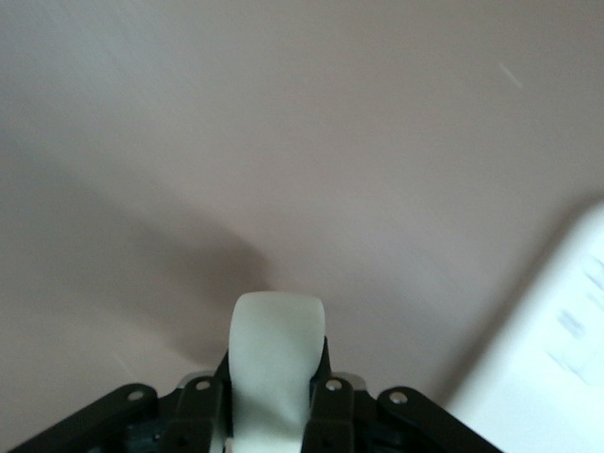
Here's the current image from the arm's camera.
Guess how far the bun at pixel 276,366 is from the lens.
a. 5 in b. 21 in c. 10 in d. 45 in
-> a. 5 in
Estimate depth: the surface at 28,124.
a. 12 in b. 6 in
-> b. 6 in
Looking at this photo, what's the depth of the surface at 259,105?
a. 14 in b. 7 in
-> b. 7 in
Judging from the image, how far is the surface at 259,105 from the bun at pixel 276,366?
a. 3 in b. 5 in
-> b. 5 in
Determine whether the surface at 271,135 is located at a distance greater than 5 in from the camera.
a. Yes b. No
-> a. Yes
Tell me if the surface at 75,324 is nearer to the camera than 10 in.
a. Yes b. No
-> a. Yes
